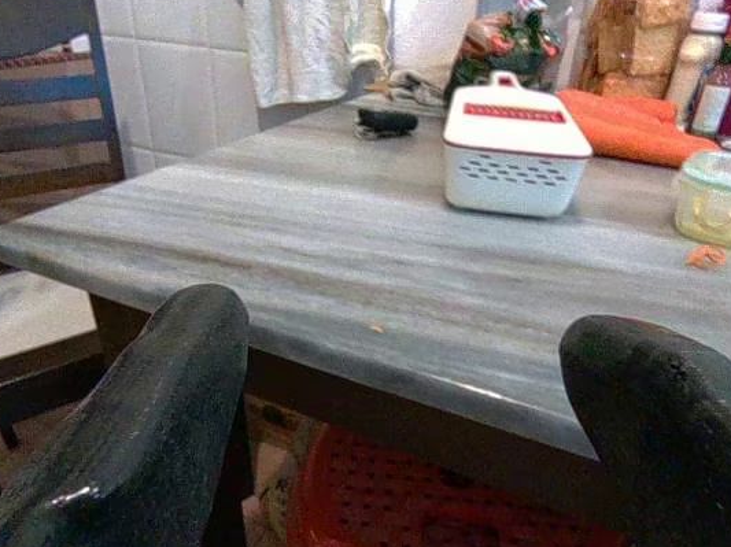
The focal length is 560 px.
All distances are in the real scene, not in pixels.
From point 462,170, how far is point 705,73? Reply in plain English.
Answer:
Point 462,170 and point 705,73 sit about 43.9 cm from each other.
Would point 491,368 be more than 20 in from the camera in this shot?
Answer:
No
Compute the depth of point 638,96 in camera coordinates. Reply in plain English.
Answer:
The depth of point 638,96 is 69.1 cm.
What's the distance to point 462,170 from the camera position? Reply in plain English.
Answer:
Along the camera's viewing axis, point 462,170 is 40.7 cm out.
